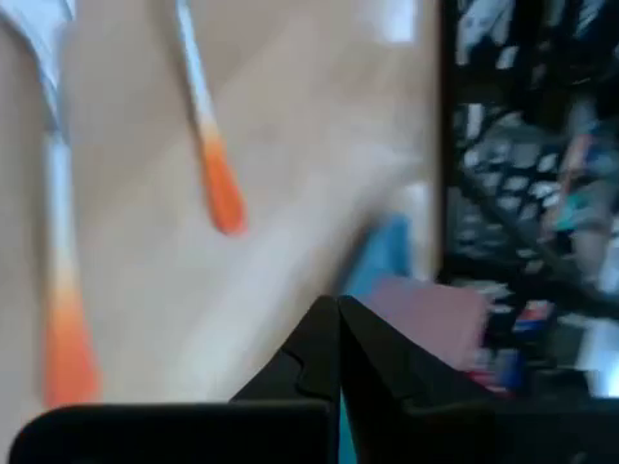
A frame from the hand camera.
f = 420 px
Could you tell me how far apart the surface at (5, 239) and the surface at (489, 26) really are?
a. 48.3 centimeters b. 4.9 centimeters c. 10.5 centimeters d. 22.6 centimeters
=> a
Find the distance between the surface at (228, 25) and the surface at (160, 242).
a. 5.9 centimeters b. 10.2 centimeters
=> b
Tell me how far into the scene the surface at (228, 25) sits, measured from the camera.
a. 18.5 centimeters b. 30.5 centimeters
=> a
Work out how far the surface at (489, 26) is from the camera's viewpoint.
a. 76.1 centimeters b. 44.8 centimeters c. 129.0 centimeters
=> b
Report the depth difference of the surface at (5, 239) with respect to the surface at (366, 325).
a. 0.7 centimeters b. 4.1 centimeters c. 1.3 centimeters d. 2.3 centimeters
=> b
From the camera, how far is the surface at (160, 242)?
a. 5.5 centimeters b. 18.5 centimeters c. 10.1 centimeters d. 3.0 centimeters
=> b
Which has the larger depth value, the surface at (10, 101) or the surface at (451, 110)?
a. the surface at (10, 101) b. the surface at (451, 110)
=> b
